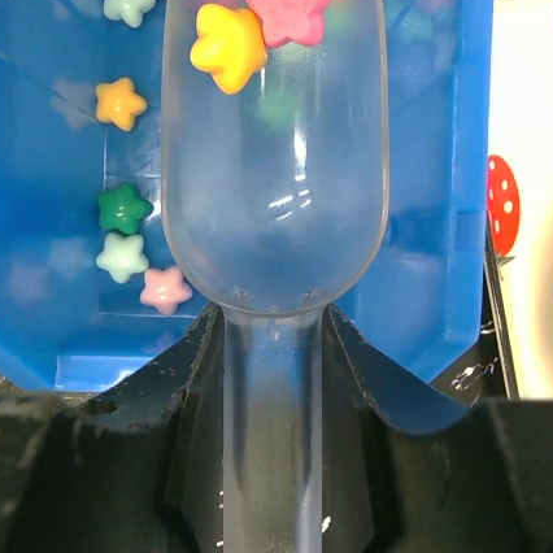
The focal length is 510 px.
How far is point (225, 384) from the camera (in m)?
0.12
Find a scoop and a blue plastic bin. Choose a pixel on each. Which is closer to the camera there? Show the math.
Scoop: pixel (277, 164), depth ≈ 12.1 cm
Blue plastic bin: pixel (25, 160), depth ≈ 16.6 cm
Compare the depths: 12.1 < 16.6
Closer: scoop
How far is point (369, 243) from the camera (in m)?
0.13
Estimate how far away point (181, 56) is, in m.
0.12
